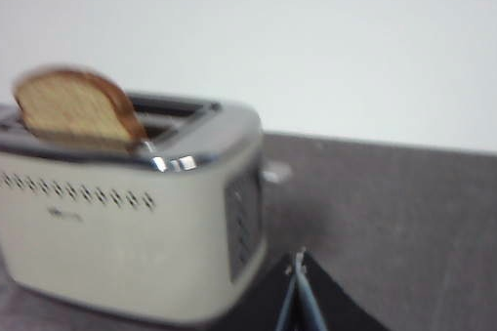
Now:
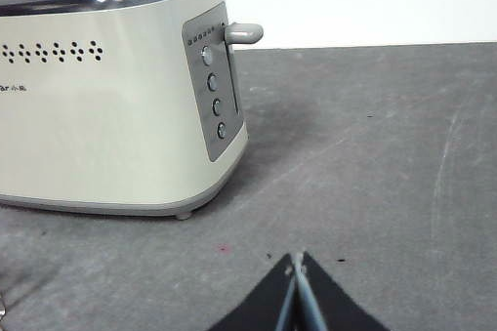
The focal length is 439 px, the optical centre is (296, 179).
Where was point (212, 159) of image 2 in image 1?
[232, 282]
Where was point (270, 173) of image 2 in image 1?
hidden
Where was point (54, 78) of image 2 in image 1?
[108, 216]
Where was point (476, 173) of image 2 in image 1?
[472, 313]
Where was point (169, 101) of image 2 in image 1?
[203, 239]
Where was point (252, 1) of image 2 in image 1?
[281, 91]
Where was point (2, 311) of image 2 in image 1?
out of view
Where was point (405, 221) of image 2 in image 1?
out of view
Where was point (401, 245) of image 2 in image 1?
out of view
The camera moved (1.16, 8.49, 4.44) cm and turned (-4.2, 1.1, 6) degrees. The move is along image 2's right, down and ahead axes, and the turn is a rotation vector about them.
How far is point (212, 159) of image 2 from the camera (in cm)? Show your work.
In image 1: (232, 282)
Lens distortion: small
With the camera's turn undone = (232, 282) rotated by (4.2, -1.1, -6) degrees = (234, 255)
Parallax in y = 255 - 159 = 96 px
Pixels from centre = 255 - 179 = 76 px
Depth = (focal length · move down - pixels from centre · move ahead) / parallax = (439 · 8.49 - 76 · 4.44) / 96 = (3727.11 - 337.44) / 96 = 3389.67 / 96 = 35.3 cm
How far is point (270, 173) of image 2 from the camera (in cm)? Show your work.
In image 1: hidden, so can't triangulate
Estimated depth ≈ 41.9 cm
